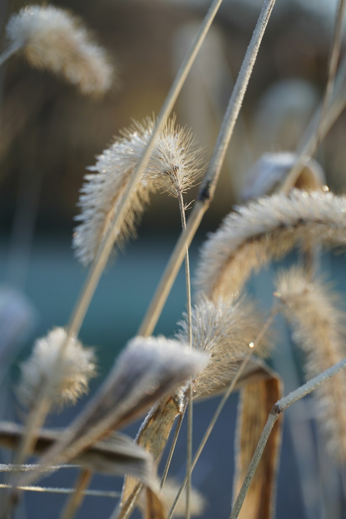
[request] How far off is the blurred seed head at pixel (60, 46) from whoever took this picture?
[reply] 11.1in
